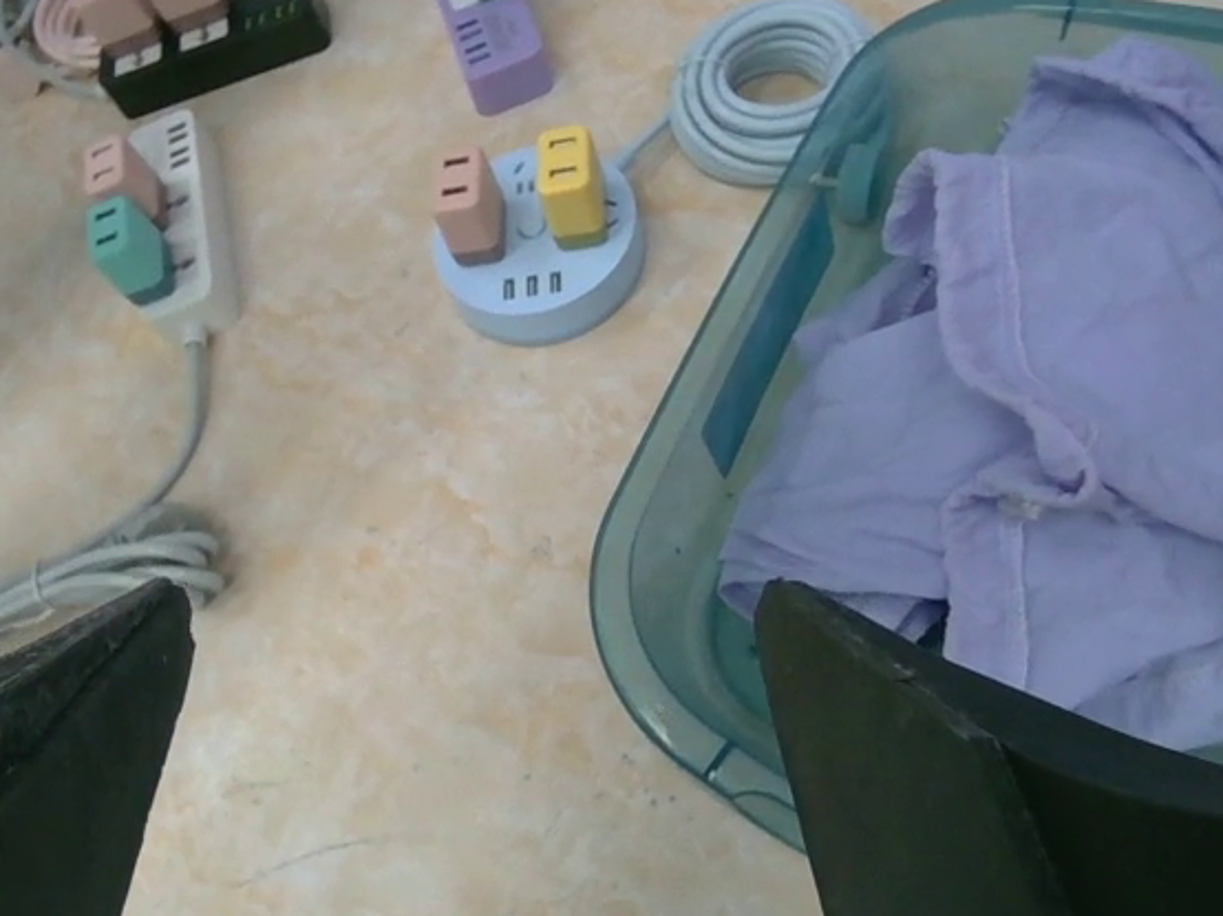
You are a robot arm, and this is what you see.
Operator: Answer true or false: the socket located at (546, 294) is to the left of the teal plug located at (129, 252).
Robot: False.
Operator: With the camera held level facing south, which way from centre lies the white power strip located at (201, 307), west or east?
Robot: East.
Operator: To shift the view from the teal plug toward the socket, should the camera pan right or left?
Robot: Right.
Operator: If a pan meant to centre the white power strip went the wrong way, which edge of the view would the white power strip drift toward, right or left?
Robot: Left.
